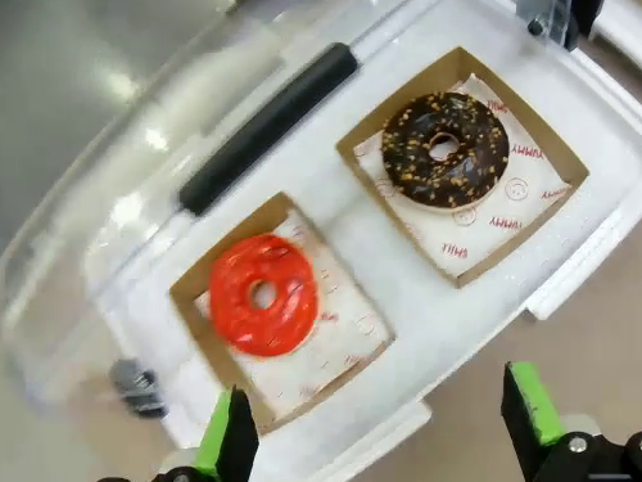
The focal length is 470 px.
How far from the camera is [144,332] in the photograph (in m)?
0.374

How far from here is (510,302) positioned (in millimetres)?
316

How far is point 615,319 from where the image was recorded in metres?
0.296

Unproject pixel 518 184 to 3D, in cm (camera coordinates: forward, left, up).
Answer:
(33.1, -15.0, 4.3)

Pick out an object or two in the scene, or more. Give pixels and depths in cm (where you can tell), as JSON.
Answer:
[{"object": "red donut", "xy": [261, 294], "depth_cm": 35.1}, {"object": "chocolate donut", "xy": [444, 149]}]

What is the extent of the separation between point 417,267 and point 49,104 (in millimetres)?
2105

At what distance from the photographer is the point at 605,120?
309 mm

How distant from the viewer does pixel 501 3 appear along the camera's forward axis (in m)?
0.338

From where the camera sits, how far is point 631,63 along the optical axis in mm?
319

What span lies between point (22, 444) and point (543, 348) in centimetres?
56.0

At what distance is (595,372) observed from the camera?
0.294 metres

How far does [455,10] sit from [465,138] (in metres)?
0.144

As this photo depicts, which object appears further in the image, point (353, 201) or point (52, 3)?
point (52, 3)

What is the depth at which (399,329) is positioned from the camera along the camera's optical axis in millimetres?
336

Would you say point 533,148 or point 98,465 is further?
point 98,465

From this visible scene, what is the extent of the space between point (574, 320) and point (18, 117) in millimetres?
2416

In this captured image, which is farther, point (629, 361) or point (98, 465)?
point (98, 465)

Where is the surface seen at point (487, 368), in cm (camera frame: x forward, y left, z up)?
(31.9, -12.2, -9.4)
